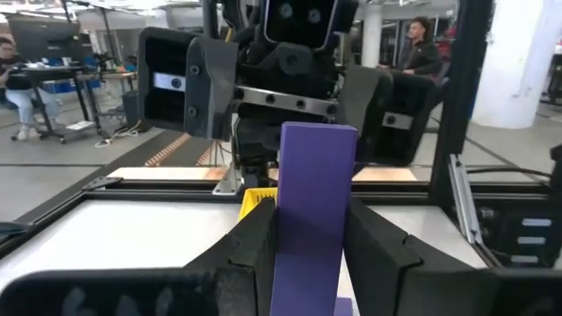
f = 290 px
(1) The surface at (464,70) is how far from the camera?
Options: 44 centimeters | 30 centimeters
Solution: 44 centimeters
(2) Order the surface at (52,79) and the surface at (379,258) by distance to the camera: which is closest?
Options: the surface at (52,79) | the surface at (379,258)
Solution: the surface at (379,258)
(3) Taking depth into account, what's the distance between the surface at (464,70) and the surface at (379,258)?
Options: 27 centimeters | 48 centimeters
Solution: 48 centimeters
